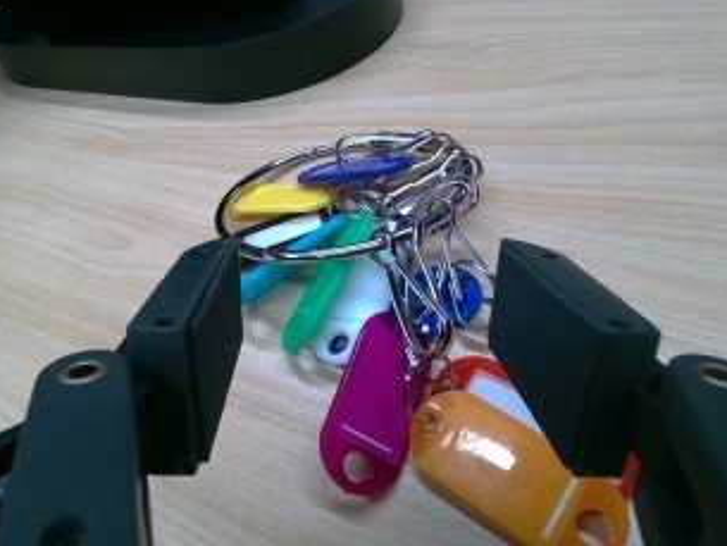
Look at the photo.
Q: Imagine someone sliding the magenta tag near x=365, y=425 over to the yellow tag near x=485, y=458. Right or left, in the image?
A: right
Q: Do you think the magenta tag near x=365, y=425 is narrow enough for the gripper fingers if they open to 3 cm? Answer yes or no.
A: yes
